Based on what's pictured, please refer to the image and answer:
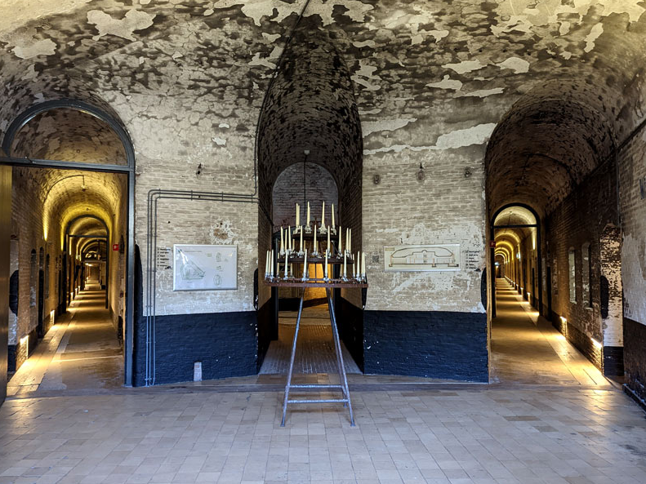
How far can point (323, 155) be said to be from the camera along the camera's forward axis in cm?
1136

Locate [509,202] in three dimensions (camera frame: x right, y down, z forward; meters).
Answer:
(6.93, -1.49, 16.38)

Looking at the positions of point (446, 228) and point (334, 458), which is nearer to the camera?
point (334, 458)

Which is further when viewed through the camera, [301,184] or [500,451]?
[301,184]

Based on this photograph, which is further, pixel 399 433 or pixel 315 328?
pixel 315 328

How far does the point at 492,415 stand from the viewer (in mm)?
5666

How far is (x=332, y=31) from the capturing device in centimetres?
636

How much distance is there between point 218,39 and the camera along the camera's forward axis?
245 inches

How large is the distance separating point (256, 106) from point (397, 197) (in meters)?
2.94

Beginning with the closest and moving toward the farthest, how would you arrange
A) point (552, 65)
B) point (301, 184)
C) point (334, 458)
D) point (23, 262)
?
point (334, 458)
point (552, 65)
point (23, 262)
point (301, 184)

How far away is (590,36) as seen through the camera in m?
5.88

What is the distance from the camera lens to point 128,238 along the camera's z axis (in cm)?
709

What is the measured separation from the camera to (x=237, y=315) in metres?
7.58

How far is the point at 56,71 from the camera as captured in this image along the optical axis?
6220 millimetres

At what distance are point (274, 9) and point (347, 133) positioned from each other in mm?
3523

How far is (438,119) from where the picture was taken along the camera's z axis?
766cm

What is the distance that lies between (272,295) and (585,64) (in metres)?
8.33

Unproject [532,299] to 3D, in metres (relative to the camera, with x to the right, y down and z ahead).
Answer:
(9.12, 2.52, 19.15)

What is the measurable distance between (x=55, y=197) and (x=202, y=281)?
8.57m

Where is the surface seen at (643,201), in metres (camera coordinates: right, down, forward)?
(4.38, -0.56, 6.06)

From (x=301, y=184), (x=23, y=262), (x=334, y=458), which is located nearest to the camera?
(x=334, y=458)

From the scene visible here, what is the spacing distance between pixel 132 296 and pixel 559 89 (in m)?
7.81

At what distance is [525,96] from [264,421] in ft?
21.4
